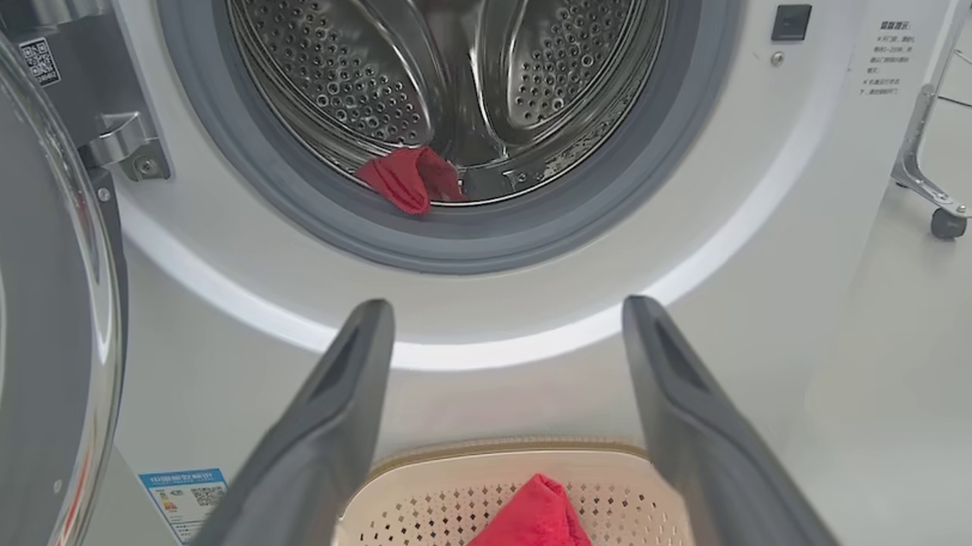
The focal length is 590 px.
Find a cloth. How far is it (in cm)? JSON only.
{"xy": [410, 173], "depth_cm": 40.4}
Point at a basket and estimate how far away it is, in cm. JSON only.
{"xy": [421, 508], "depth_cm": 49.0}
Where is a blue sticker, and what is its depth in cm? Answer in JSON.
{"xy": [182, 490], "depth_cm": 48.4}
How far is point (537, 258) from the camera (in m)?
0.415
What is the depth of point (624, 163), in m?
0.382
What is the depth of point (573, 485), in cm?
48.4
